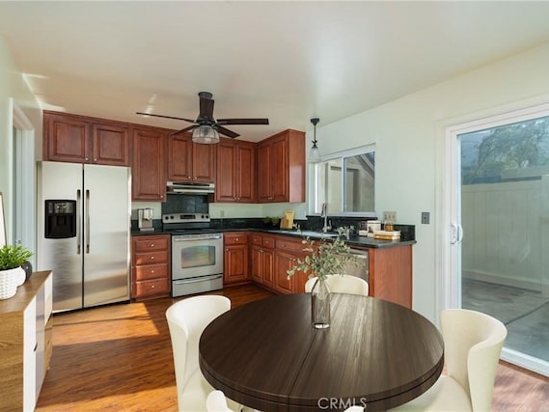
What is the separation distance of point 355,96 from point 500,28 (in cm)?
126

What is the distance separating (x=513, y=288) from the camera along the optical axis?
244 cm

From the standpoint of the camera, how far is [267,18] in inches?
68.6

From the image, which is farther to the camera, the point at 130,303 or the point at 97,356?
the point at 130,303

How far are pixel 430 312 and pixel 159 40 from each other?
3.33 meters

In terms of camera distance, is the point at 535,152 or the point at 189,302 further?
the point at 535,152

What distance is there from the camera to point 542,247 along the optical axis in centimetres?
226

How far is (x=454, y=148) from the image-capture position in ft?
8.85

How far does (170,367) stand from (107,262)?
1.81 m

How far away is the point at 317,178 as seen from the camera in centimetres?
439

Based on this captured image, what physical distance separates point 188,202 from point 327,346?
397cm

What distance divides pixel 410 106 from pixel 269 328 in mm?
2761

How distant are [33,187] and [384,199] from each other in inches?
152

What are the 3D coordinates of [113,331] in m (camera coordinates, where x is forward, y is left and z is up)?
(2.77, 1.64, -1.28)

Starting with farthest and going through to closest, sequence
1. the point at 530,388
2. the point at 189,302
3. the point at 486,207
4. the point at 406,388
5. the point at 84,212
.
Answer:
the point at 84,212 > the point at 486,207 > the point at 530,388 > the point at 189,302 > the point at 406,388

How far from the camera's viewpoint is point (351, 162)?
3.90 m

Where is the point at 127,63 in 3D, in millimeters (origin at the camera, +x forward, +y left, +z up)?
(2226, 1202, 1166)

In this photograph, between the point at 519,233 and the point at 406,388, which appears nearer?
the point at 406,388

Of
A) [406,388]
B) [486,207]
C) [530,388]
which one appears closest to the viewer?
[406,388]

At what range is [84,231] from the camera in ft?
10.6

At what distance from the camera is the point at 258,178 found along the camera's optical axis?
5.03m

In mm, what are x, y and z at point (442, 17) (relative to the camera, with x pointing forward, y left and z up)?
(1789, -1036, 1168)

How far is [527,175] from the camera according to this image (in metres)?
2.33
